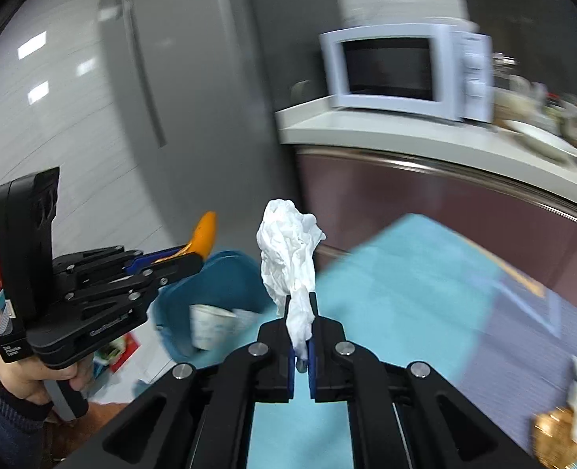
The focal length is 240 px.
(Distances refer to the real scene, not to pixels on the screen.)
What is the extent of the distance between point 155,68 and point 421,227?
85.9 centimetres

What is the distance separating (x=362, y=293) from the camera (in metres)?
0.25

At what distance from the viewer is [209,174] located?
2.391 feet

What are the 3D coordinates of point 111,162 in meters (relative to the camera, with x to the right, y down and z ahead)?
(-0.943, -0.390, 0.995)

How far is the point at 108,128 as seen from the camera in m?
0.92

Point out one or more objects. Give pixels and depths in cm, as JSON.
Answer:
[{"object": "grey fridge", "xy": [185, 88], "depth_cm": 55.0}]

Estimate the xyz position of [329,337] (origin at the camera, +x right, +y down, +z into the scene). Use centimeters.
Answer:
(1.6, 3.9, 8.5)

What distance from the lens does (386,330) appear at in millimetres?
212

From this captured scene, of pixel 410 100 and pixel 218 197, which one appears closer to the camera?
pixel 410 100

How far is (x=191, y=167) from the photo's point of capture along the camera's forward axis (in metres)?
0.78

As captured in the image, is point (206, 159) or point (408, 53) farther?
point (206, 159)

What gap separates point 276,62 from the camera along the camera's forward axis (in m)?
0.51

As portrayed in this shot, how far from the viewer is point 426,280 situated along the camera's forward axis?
24.4 cm

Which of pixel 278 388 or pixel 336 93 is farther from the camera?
pixel 336 93

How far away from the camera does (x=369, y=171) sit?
1.645 ft

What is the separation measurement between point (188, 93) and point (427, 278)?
0.71m

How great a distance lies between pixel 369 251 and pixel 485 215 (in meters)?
0.31

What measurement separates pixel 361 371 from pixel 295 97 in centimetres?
67.0
